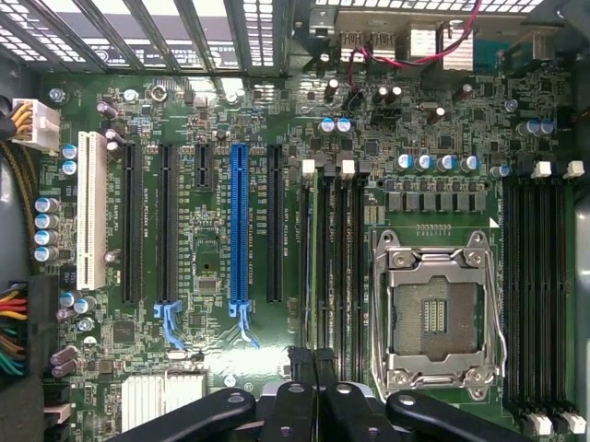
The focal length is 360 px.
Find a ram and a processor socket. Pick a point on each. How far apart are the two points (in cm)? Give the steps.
Ram: at (314, 267), depth ≈ 21.0 cm
Processor socket: at (433, 308), depth ≈ 21.6 cm
Gap across the image ≈ 7.6 cm
Depth gap = 21.6 - 21.0 = 0.6 cm
Total distance = √(gap across the image² + depth gap²) = √(7.6² + 0.6²) = 7.6 cm
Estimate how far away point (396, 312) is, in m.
0.21
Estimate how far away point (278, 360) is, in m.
0.21
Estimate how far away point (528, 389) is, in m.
0.22
